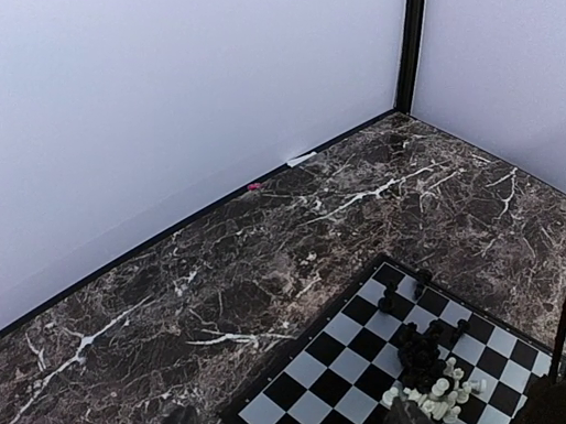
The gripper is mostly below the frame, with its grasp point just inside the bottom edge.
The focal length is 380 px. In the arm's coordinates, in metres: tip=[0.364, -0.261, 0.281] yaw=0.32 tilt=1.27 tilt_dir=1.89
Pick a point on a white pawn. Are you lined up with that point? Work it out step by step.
White pawn: at (450, 419)
Spot straight below the gripper: below the image
Error right in the image ≈ 0.150 m
Error up in the image ≈ 0.072 m
Image right, in the arm's axes = (cos(yaw), sin(yaw)) = (cos(0.32), sin(0.32)) = (0.949, 0.315)
Image up, in the arm's axes = (-sin(yaw), cos(yaw)) = (-0.315, 0.949)
Move = error right × image right + error up × image up = 0.150 × (0.949, 0.315) + 0.072 × (-0.315, 0.949) = (0.120, 0.116) m
New position = tip + move = (0.364, -0.261) + (0.120, 0.116) = (0.484, -0.145) m
Length of the move = √(0.120² + 0.116²) = 0.167 m
Lined up (within 0.02 m)? 0.167 ≥ 0.02, so no
